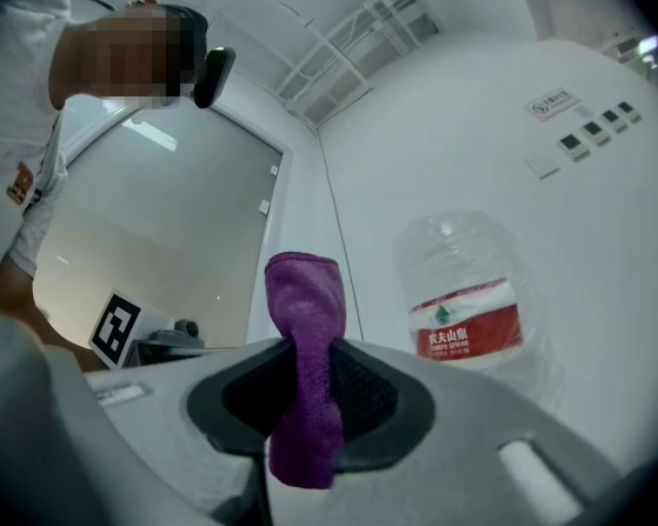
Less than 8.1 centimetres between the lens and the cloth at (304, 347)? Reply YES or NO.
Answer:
NO.
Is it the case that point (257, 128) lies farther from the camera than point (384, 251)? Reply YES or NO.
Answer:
YES.
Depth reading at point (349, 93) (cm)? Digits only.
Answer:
137.6
